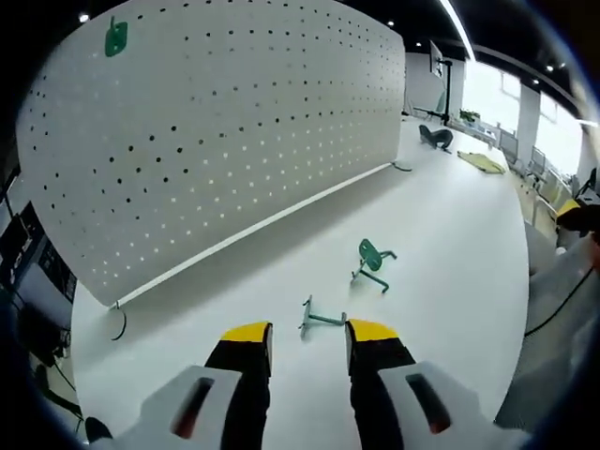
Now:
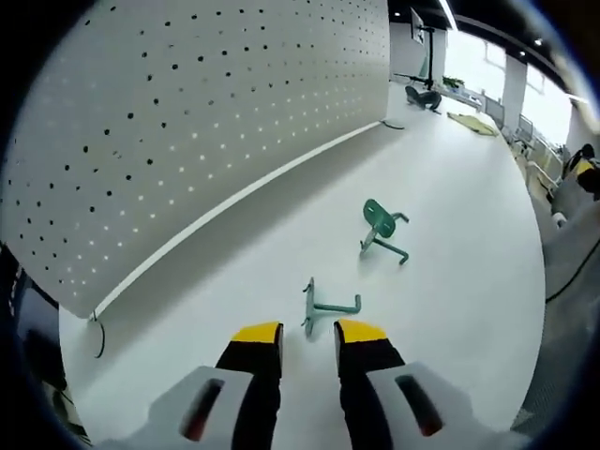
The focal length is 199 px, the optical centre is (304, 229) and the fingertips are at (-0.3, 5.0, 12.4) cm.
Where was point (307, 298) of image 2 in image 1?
[305, 310]
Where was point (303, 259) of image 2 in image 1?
[304, 281]
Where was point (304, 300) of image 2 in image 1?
[303, 311]
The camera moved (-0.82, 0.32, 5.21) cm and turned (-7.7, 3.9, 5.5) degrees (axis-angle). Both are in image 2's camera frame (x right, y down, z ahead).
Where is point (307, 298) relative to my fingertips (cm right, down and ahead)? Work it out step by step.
In image 1: (305, 310)
Lens distortion: too large to triangulate
Estimated depth ≈ 14.2 cm
Right of the camera ≈ 0.2 cm
Down from the camera ≈ 5.1 cm
Offset = (right, down, depth) − fingertips = (0.2, 5.1, 14.2) − (-0.3, 5.0, 12.4) = (0.5, 0.1, 1.8) cm
Is that point where the fingertips would close? no
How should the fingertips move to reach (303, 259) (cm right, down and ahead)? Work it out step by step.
In image 1: (304, 281)
Lens distortion: small
Corrected for the turn = (304, 281) rotated by (7.7, -3.9, -5.5) degrees = (294, 254)
Shift in x = 294 − 303 = -9 px, too small to triangulate
Estimated depth ≈ 17.6 cm
Right of the camera = (x − centre x) × depth ÷ focal length = (303 − 304) × 17.6 ÷ 199 = -0.1 cm
Down from the camera = (y − centre y) × depth ÷ focal length = (259 − 229) × 17.6 ÷ 199 = 2.7 cm
Offset = (right, down, depth) − fingertips = (-0.1, 2.7, 17.6) − (-0.3, 5.0, 12.4) = (0.2, -2.3, 5.2) cm
Is that point where the fingertips would close? no
